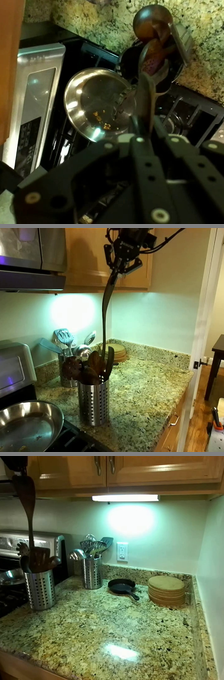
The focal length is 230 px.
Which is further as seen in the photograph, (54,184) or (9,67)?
(9,67)

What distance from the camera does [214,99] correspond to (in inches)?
25.32

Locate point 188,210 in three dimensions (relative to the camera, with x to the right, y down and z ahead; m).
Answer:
(0.027, 0.035, 0.082)

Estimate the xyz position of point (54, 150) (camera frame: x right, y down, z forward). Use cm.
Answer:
(-24.8, 16.7, 98.1)

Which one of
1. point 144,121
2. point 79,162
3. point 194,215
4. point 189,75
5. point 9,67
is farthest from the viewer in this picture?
point 189,75

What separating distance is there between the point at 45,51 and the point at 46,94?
0.146 m

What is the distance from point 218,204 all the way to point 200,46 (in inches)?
23.72

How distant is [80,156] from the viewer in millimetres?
111

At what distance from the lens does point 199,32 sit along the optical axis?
59.6 centimetres

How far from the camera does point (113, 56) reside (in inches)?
27.49

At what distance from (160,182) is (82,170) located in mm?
35

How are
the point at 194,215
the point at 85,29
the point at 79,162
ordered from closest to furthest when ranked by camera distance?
the point at 194,215 < the point at 79,162 < the point at 85,29

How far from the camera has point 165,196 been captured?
7.8cm

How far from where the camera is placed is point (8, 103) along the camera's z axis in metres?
0.217

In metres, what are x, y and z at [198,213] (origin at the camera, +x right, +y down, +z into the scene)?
(0.030, 0.036, 0.081)

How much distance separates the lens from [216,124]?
0.654m

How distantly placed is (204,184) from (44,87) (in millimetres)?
604

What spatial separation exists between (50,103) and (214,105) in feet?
1.572

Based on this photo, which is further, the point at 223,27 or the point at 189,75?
the point at 189,75

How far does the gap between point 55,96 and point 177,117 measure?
381 mm

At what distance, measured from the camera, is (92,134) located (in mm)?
811

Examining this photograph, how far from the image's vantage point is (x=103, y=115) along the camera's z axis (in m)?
0.784

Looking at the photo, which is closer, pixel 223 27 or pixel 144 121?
pixel 144 121
